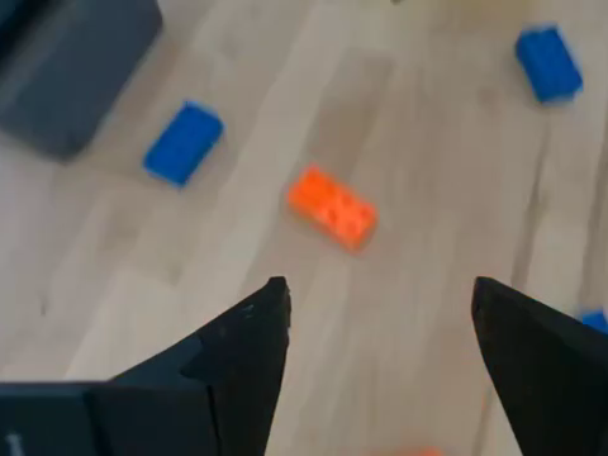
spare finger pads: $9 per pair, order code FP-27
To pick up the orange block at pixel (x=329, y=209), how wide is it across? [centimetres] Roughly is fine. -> 4 centimetres
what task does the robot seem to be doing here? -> It looks like it's about to pick up small toy bricks.
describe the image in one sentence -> A blurry view past two black gripper fingers shows small blue and orange bricks scattered on a light wooden surface, with a dark boxy object in the top left corner.
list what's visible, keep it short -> blue bricks, orange brick, dark boxy object, black gripper fingers, wooden surface
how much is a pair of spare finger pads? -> A pair of spare finger pads costs $9.
